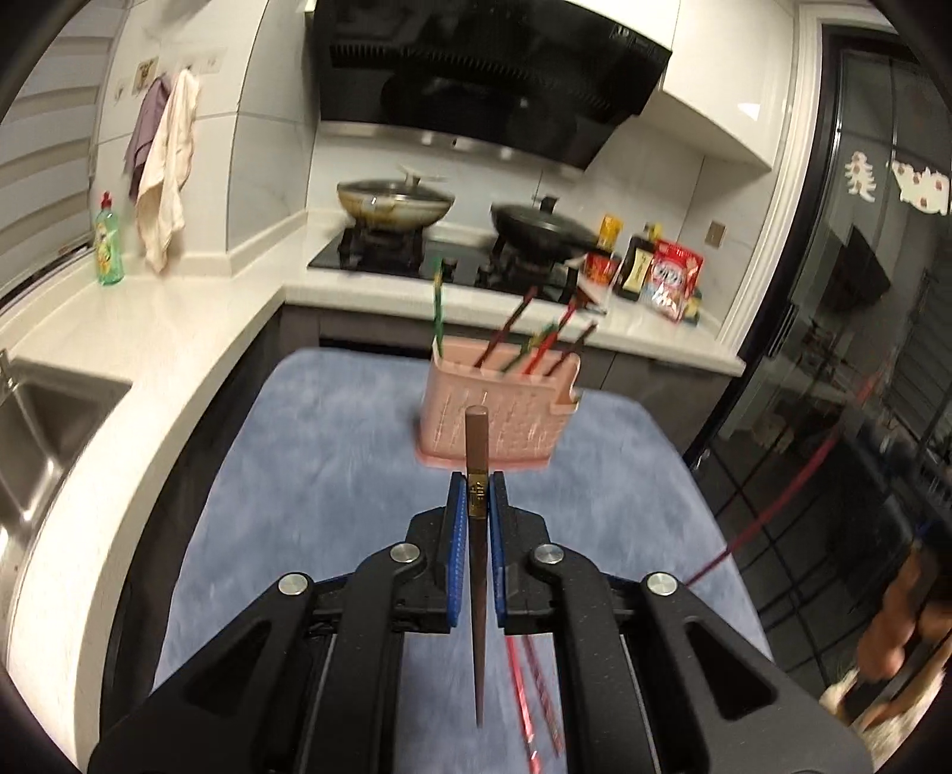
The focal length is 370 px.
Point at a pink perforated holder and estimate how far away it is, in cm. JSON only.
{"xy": [530, 409], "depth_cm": 42.0}
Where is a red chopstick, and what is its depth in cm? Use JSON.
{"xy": [510, 643], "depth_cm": 27.8}
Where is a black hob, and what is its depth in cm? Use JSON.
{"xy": [385, 251], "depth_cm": 89.2}
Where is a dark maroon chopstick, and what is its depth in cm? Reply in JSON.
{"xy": [494, 342], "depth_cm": 42.5}
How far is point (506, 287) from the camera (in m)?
0.876
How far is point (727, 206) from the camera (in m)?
0.993
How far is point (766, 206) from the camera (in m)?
0.817
